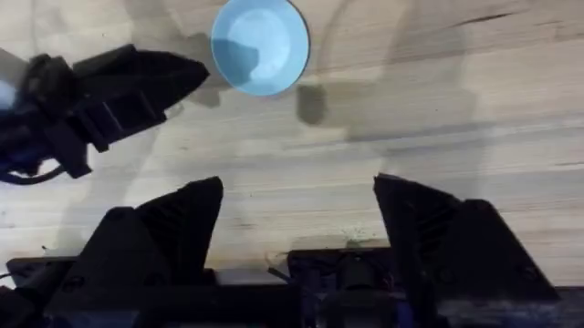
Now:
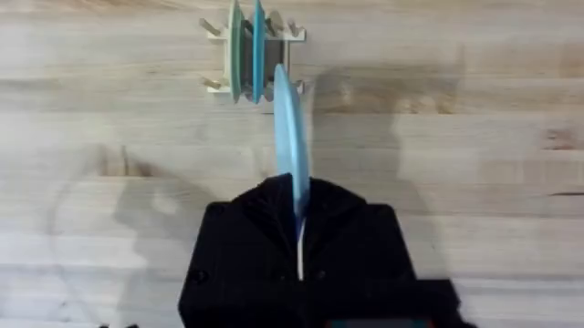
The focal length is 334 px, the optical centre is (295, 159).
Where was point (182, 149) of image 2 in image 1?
[48, 41]
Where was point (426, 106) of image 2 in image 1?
out of view
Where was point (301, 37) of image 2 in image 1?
out of view
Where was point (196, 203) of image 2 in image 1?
hidden
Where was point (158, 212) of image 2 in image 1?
hidden
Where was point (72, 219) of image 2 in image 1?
out of view
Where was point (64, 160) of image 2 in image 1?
out of view
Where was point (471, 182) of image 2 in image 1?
[359, 25]
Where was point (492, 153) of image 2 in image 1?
out of view
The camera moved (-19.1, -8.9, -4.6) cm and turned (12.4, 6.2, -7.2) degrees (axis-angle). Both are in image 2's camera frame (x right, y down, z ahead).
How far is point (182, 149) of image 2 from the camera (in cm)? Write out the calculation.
In image 1: (48, 41)
Lens distortion: small
Corrected for the turn = (48, 41) rotated by (-12.4, -6.2, 7.2) degrees = (19, 79)
Disparity in x = 19 - 182 = -163 px
Pixels from centre = 19 - 295 = -276 px
Depth = (focal length * move right - pixels from centre * move ahead) / disparity = (334 * (-19.1) - (-276) * (-4.6)) / (-163) = (-6379.4 - 1269.6) / (-163) = -7649 / (-163) = 46.9 cm
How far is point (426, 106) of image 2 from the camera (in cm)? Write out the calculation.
In image 1: out of view, so can't triangulate
Depth by eye ≈ 43.5 cm
